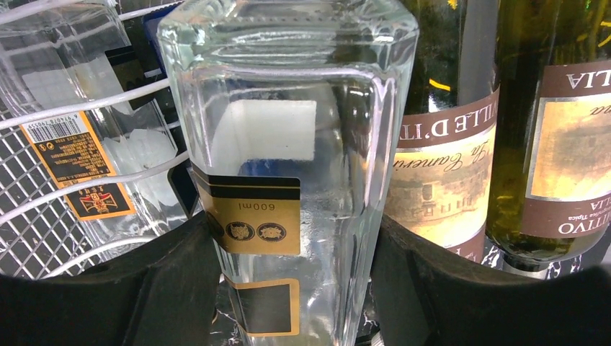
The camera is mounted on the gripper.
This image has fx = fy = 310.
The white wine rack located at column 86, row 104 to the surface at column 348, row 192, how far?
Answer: 15.4 cm
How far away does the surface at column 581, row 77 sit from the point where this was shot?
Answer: 13.9 cm
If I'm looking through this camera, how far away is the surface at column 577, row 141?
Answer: 15.1 cm
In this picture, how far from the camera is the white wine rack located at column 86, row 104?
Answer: 16.7 cm
